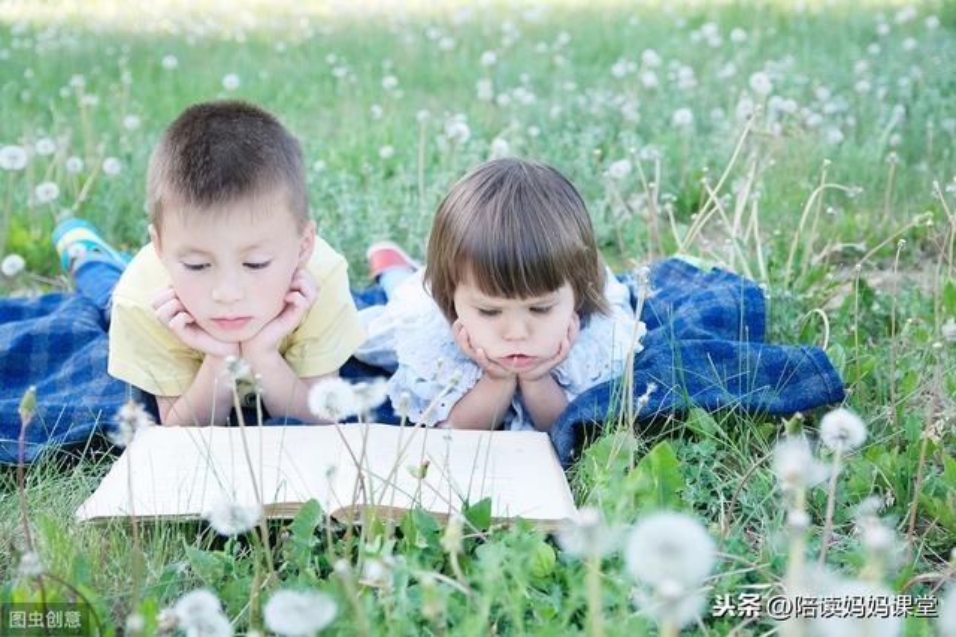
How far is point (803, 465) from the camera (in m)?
1.23
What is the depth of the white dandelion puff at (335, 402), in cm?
187.9
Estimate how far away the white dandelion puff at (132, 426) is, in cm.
169.1
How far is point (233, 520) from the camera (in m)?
1.71
